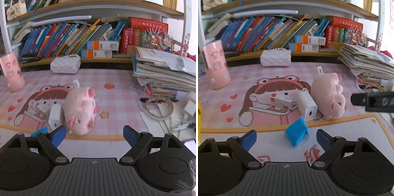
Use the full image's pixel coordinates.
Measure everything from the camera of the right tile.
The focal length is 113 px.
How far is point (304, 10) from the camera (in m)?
0.470
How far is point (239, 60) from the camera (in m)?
0.496
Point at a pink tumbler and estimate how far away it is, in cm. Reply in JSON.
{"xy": [216, 66], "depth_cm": 29.4}
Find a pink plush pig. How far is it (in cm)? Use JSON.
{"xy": [329, 95], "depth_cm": 21.7}
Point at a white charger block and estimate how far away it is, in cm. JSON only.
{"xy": [307, 105], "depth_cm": 21.2}
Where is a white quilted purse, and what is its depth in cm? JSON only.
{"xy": [276, 58], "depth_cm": 40.9}
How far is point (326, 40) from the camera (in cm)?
49.9
